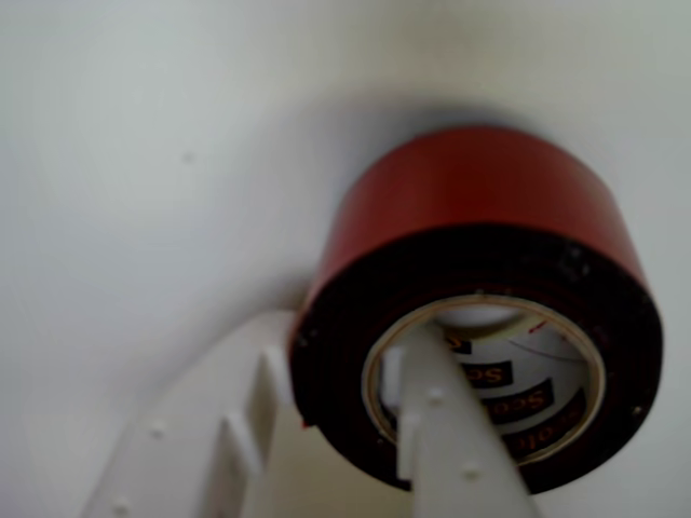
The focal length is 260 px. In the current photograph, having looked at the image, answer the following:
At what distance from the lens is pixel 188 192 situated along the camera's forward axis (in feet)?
0.419

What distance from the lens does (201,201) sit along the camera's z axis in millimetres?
129

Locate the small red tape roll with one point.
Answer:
(475, 216)

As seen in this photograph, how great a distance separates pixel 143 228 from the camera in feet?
0.439
